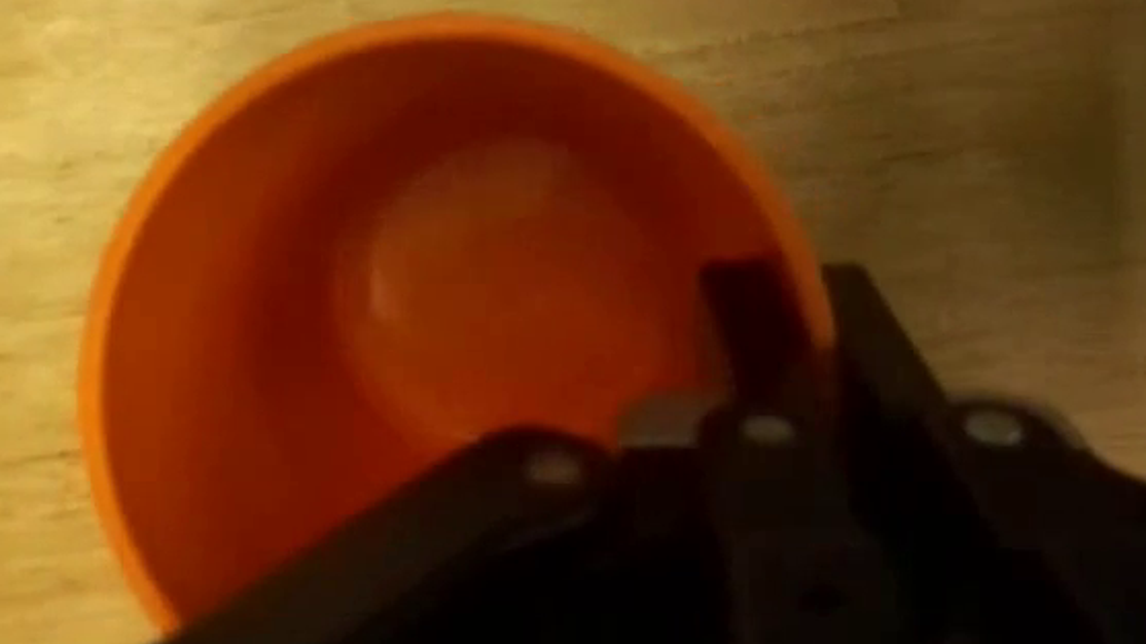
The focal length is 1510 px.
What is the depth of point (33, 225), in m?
0.234
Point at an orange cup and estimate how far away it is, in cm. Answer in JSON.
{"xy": [459, 284], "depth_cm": 21.5}
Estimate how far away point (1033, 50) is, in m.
0.232
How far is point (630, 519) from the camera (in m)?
0.123
